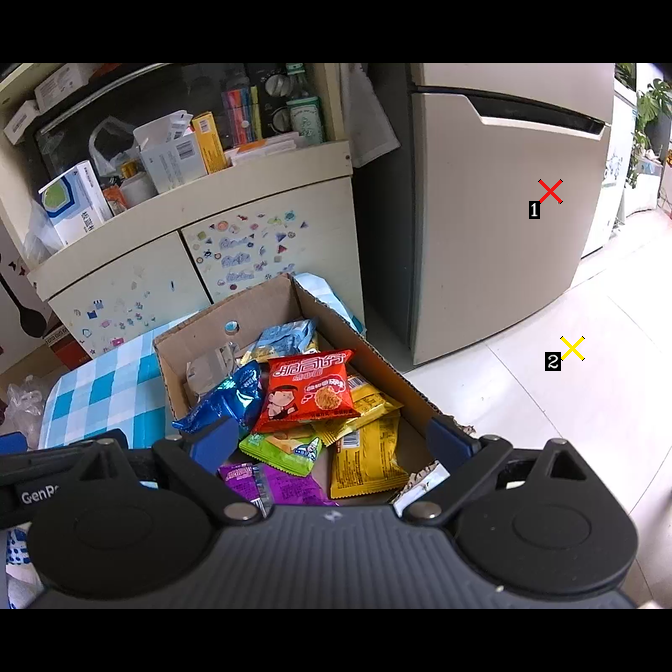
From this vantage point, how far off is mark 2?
64.5 centimeters
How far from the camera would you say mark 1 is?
42.8 centimeters
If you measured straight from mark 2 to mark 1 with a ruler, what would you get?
42.9 centimeters
